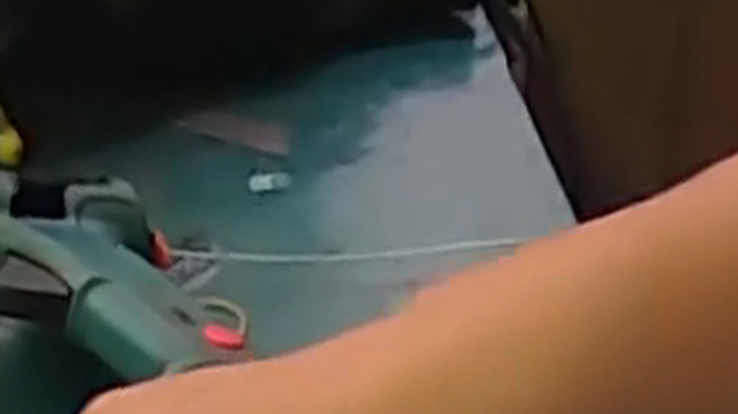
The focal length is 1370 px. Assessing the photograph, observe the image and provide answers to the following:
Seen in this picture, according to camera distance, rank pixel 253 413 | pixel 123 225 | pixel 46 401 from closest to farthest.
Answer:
pixel 253 413, pixel 46 401, pixel 123 225

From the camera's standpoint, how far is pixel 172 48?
0.569 meters

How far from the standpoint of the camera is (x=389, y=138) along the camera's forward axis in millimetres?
552

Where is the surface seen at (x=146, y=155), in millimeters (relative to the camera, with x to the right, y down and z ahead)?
(-87, -20, 534)

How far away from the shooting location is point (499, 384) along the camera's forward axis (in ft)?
0.950

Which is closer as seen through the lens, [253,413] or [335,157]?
[253,413]

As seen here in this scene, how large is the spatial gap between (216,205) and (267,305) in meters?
0.045

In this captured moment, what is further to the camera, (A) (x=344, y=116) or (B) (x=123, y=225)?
(A) (x=344, y=116)

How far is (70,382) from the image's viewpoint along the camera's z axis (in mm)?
411

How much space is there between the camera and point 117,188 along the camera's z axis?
0.467 m

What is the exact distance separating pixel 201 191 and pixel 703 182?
0.761ft

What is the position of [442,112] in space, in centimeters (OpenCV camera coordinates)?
(2.9, -3.8, 56.9)

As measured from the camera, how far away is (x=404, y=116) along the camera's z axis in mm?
562

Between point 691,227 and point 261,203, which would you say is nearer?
point 691,227

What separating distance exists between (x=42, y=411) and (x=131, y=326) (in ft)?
0.147

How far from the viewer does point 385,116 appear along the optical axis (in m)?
0.562

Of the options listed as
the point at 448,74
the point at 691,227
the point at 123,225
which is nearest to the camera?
the point at 691,227

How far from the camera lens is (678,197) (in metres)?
0.329

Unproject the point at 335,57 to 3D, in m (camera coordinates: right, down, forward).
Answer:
(-0.015, -0.063, 0.586)

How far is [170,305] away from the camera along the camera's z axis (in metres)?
0.404

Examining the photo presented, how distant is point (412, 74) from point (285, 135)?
67 mm

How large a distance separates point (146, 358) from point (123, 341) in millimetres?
10

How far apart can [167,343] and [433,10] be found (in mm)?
261
